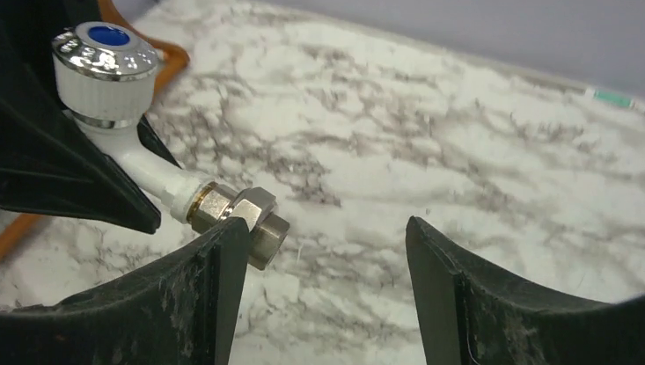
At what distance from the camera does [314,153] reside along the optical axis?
52.2cm

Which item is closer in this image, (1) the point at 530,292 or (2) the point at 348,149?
(1) the point at 530,292

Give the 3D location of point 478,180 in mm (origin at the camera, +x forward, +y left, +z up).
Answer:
(475, -198, 2)

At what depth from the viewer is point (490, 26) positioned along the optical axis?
569 mm

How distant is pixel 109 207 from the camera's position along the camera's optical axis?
0.634ft

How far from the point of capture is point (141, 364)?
7.2 cm

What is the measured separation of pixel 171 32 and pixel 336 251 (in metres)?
0.539

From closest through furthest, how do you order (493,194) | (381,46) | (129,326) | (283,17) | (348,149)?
(129,326) < (493,194) < (348,149) < (381,46) < (283,17)

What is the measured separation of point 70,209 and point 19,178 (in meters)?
0.026

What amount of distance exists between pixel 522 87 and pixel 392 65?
199 mm

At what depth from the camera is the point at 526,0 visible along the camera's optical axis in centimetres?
51.5

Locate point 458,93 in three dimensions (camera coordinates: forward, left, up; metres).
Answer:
(0.561, -0.204, 0.133)

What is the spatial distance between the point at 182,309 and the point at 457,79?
57.6cm

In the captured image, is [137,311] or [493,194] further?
[493,194]

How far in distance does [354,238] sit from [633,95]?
46.8 cm

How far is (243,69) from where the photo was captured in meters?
0.635

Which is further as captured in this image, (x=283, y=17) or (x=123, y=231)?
(x=283, y=17)

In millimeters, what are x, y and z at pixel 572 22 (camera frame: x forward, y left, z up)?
(508, -348, 223)

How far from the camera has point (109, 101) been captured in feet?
0.530

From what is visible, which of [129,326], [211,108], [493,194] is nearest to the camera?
[129,326]

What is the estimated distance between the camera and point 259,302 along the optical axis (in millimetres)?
417

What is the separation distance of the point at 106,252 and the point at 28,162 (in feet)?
1.076

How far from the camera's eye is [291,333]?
396 mm
